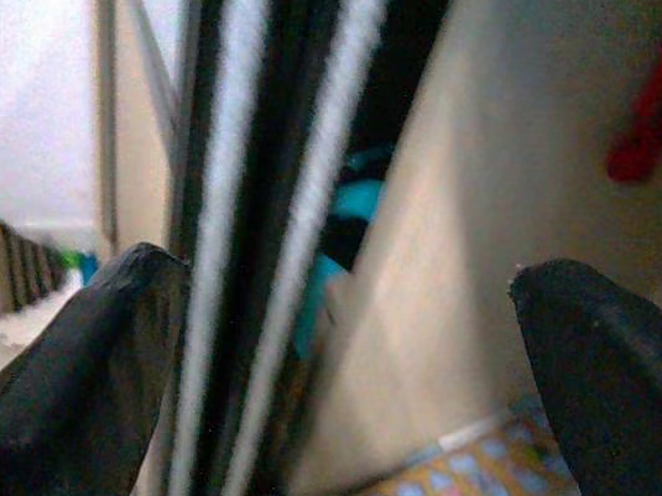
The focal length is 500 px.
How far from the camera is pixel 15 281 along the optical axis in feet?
3.279

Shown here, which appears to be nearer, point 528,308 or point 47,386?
point 47,386

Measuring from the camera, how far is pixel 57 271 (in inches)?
42.27

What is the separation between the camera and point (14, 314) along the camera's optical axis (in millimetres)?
952

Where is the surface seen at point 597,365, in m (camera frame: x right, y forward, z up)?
(0.039, 0.074, -0.017)

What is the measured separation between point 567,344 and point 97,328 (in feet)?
0.233

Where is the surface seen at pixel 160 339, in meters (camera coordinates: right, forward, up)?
(-0.029, 0.085, -0.016)

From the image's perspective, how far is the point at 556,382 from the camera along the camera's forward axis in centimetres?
8.7

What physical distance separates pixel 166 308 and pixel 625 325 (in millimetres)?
71

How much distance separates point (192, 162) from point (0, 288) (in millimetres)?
996

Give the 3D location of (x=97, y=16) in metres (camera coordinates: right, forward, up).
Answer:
(-0.412, 0.863, 0.407)

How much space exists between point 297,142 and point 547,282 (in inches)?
4.29

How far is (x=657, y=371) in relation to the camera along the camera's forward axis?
6.4 cm

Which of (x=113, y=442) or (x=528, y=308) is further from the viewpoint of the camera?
(x=528, y=308)

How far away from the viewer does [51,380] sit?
5.8cm

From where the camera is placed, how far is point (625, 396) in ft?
0.227

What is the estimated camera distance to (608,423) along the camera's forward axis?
0.073 m

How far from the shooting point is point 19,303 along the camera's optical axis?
97.4 cm

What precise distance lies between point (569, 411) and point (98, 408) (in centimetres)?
7.1
